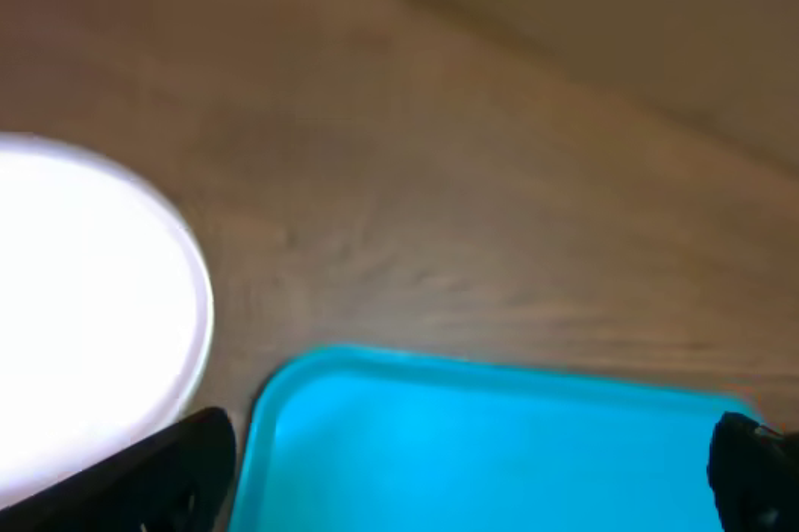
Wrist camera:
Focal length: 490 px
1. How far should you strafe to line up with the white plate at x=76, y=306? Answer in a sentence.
The left/right gap between the gripper fingers and the white plate at x=76, y=306 measures 8 inches left.
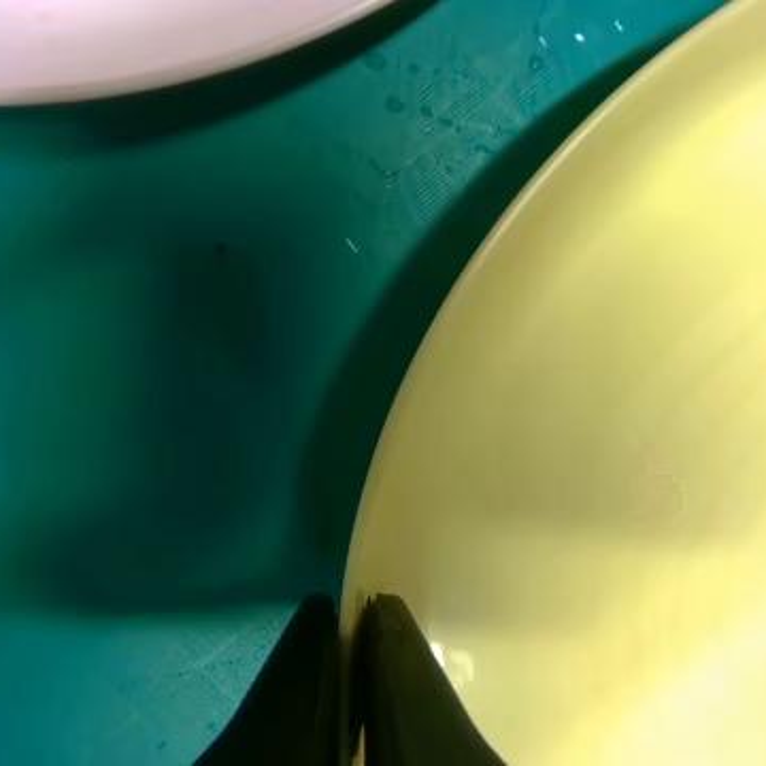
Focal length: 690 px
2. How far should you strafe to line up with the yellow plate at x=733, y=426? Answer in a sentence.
The left/right gap between the gripper fingers and the yellow plate at x=733, y=426 measures 2 inches right.
